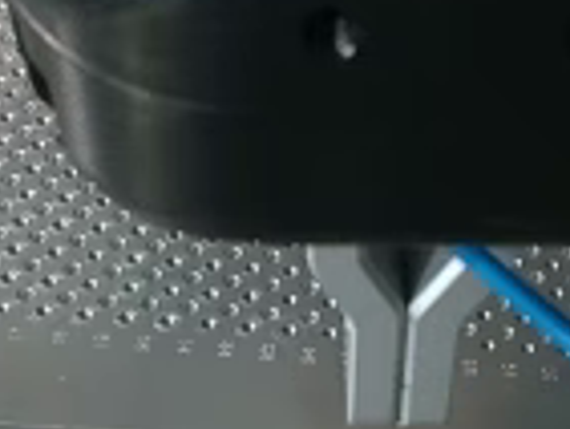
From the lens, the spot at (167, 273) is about 62 centimeters away.
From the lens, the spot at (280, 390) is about 57 centimeters away.
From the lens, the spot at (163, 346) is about 59 centimeters away.
